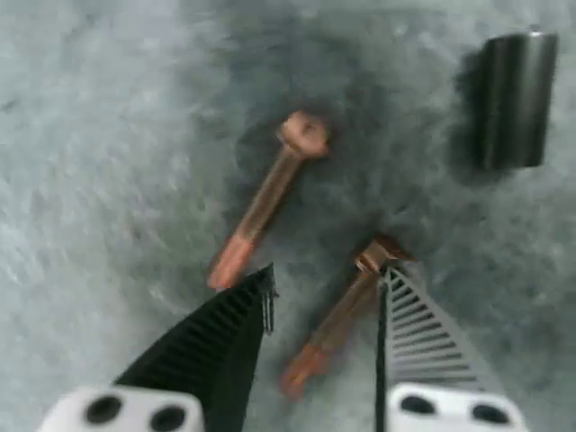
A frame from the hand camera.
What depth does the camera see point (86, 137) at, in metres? 0.163 m
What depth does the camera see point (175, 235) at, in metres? 0.163 m
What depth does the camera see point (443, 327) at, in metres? 0.095 m
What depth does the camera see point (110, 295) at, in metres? 0.179 m
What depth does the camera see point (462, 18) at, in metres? 0.120 m
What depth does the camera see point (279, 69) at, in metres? 0.137 m
